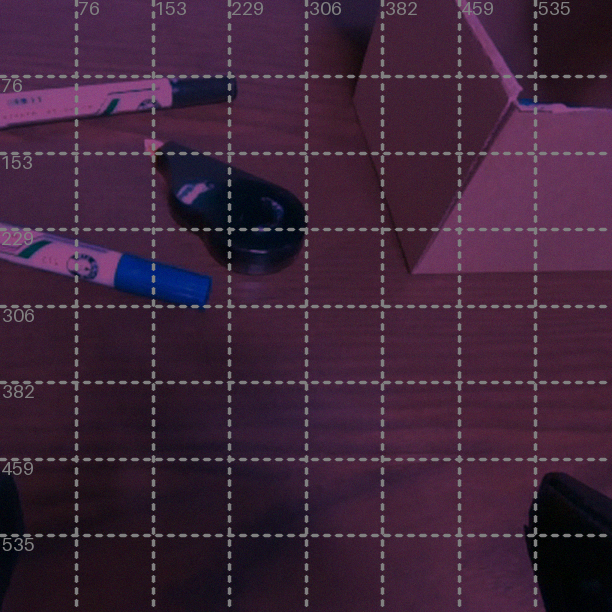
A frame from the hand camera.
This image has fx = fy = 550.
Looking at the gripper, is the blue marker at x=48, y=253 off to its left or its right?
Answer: left
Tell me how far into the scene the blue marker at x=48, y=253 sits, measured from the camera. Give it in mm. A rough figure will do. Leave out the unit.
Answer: 226
